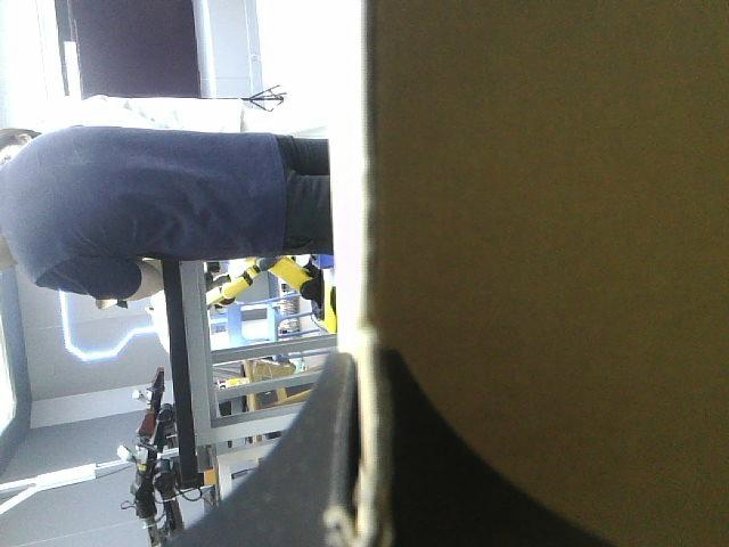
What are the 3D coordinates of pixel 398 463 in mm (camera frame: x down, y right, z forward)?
(29, 5, 76)

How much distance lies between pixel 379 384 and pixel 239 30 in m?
5.059

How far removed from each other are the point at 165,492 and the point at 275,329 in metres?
3.171

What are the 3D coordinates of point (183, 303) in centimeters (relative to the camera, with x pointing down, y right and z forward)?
(18.1, -54.8, 175.6)

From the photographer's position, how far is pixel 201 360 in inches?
71.19

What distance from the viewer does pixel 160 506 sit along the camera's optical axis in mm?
1907

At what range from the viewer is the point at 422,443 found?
81 mm

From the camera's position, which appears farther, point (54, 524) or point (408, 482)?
point (54, 524)

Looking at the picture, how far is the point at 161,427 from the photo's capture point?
206.8cm

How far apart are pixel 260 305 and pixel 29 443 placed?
2.236m

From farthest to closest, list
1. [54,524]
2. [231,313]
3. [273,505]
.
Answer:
[231,313] > [54,524] > [273,505]

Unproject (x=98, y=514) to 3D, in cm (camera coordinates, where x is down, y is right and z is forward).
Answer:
(169.3, -164.4, 357.9)

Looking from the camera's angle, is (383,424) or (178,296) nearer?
(383,424)

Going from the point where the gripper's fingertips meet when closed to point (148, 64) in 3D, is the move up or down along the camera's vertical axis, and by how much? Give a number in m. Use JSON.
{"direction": "up", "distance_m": 1.305}

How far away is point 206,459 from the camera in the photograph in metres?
1.969

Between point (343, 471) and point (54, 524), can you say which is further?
point (54, 524)

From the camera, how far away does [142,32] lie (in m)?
3.934

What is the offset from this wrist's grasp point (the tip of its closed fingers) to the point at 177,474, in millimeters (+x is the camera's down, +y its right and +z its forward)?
(737, -615, 1785)

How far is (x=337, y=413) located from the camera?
3.56 inches

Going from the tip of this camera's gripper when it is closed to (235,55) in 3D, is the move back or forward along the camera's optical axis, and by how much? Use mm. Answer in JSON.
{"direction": "forward", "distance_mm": 4623}

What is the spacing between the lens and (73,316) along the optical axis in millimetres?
5202

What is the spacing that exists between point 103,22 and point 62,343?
297.0 centimetres

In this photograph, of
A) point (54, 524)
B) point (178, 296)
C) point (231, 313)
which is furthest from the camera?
point (231, 313)

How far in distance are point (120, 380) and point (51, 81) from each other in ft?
9.274

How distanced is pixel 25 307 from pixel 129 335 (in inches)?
35.68

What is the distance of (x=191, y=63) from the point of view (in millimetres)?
4106

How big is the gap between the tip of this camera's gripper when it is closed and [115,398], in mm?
5834
